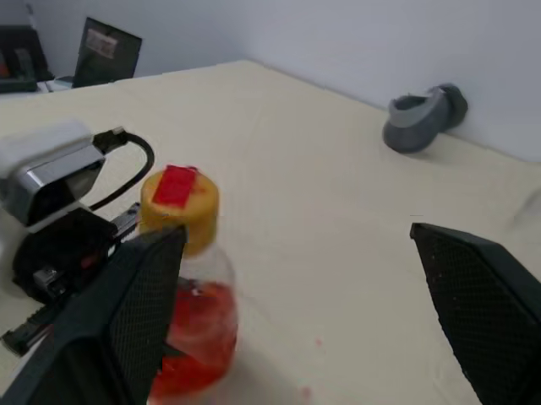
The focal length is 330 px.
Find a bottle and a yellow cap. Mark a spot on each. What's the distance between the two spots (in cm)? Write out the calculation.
Bottle: at (179, 196), depth ≈ 11.5 cm
Yellow cap: at (198, 214), depth ≈ 11.6 cm
Difference across the image ≈ 0.9 cm
Depth difference = 11.6 - 11.5 = 0.1 cm
Total distance = √(difference across the image² + depth difference²) = √(0.9² + 0.1²) = 0.9 cm
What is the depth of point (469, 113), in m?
0.59
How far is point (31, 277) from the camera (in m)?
0.17
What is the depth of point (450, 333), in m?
0.08
